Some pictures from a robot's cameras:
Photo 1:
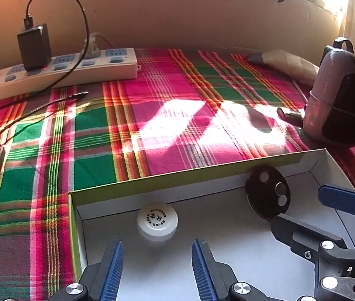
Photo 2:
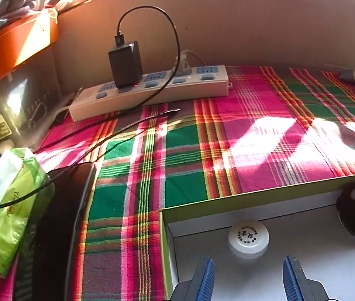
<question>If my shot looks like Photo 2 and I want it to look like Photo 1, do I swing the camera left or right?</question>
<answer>Right</answer>
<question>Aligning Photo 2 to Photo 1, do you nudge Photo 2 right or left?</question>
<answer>Left</answer>
